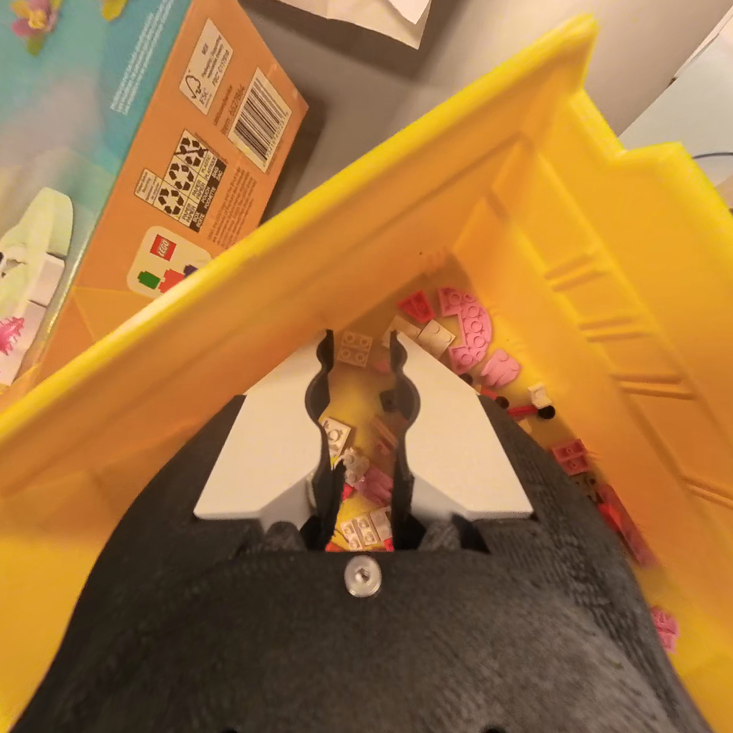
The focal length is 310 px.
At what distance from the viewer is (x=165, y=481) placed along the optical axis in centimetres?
6.9

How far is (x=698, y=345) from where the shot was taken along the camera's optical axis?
84mm

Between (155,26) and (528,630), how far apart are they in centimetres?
19.6

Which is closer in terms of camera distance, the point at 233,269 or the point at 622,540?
the point at 233,269

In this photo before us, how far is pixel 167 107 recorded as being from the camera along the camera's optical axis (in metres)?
0.11

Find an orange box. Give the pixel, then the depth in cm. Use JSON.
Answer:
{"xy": [206, 159], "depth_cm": 13.1}

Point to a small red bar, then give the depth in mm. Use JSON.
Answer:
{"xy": [523, 410], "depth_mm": 163}

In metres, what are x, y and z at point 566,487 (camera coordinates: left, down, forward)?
(-0.045, 0.027, 0.069)

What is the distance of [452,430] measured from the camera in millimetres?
83

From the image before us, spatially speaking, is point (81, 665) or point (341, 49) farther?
point (341, 49)

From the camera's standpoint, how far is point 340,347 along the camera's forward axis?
0.17m

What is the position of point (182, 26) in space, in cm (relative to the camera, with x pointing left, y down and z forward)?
(6.5, -12.0, 10.8)

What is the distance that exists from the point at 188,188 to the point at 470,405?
142 mm

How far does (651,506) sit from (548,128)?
165 millimetres

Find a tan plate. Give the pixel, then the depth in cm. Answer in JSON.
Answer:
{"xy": [353, 351], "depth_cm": 16.8}

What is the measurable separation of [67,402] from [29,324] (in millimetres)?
60

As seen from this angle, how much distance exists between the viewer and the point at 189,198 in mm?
131

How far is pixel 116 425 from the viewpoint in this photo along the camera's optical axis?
0.11m

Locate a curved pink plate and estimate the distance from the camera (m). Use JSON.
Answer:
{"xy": [470, 329], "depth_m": 0.164}

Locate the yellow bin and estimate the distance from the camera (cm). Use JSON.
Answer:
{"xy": [396, 222], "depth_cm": 9.7}

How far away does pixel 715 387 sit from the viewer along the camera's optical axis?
0.283 feet

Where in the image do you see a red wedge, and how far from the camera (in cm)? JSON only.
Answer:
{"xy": [416, 305], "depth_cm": 16.6}

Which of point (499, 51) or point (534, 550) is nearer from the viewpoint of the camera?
point (534, 550)
